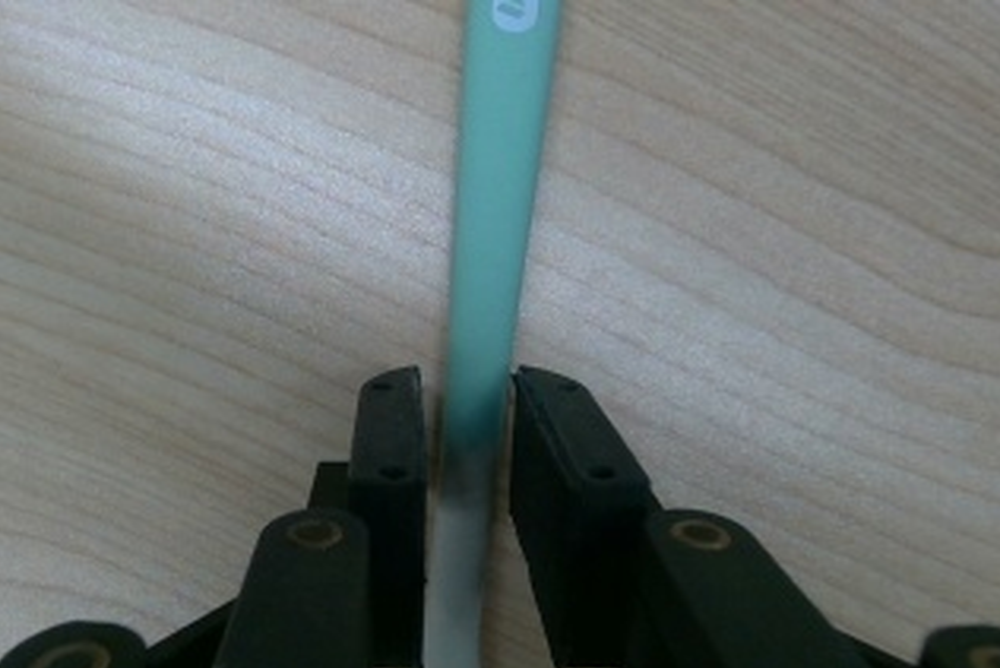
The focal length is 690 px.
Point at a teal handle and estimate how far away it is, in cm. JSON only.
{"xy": [482, 334], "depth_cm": 9.8}
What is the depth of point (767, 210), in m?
0.114
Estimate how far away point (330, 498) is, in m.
0.082
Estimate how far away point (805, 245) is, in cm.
11.4
